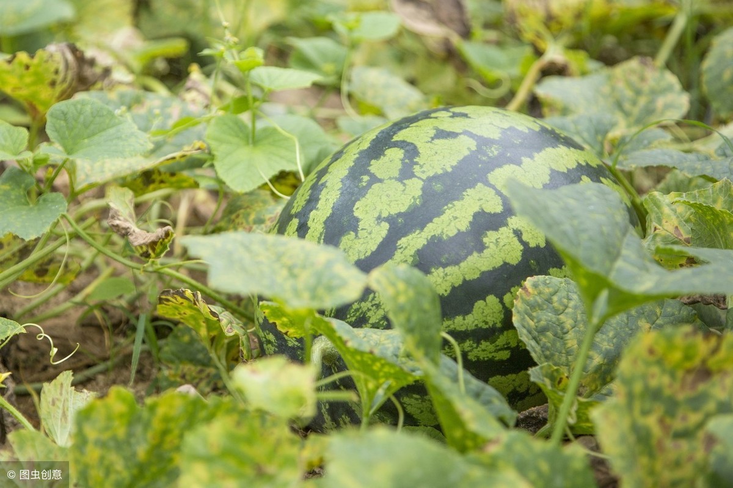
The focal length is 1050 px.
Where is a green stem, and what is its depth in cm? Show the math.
Location: (575, 382)
Edge pixels: (554, 444), (595, 321)
Apparent span = √((595 − 554)² + (444 − 321)²) = 130 px
Real span ≈ 7.8 cm
Distance from the camera = focal length × real span / apparent span = 1050 × 7.8 / 130 = 63.0 cm
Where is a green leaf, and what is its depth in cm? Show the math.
Location: (569, 324)
Edge pixels: (514, 322), (703, 327)
Apparent span = √((703 − 514)² + (327 − 322)²) = 189 px
Real span ≈ 13.7 cm
Distance from the camera = focal length × real span / apparent span = 1050 × 13.7 / 189 = 76.1 cm
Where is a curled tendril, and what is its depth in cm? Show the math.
Location: (51, 341)
Edge pixels: (24, 323), (67, 358)
Apparent span = √((67 − 24)² + (358 − 323)²) = 55 px
Real span ≈ 4.5 cm
Distance from the camera = focal length × real span / apparent span = 1050 × 4.5 / 55 = 85.9 cm
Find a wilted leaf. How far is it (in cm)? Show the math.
Location: (279, 268)
Edge pixels: (182, 244), (363, 286)
Apparent span = √((363 − 182)² + (286 − 244)²) = 186 px
Real span ≈ 10.7 cm
Distance from the camera = focal length × real span / apparent span = 1050 × 10.7 / 186 = 60.4 cm
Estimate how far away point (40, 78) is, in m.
1.014
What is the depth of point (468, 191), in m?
0.782
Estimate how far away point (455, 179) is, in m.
0.791
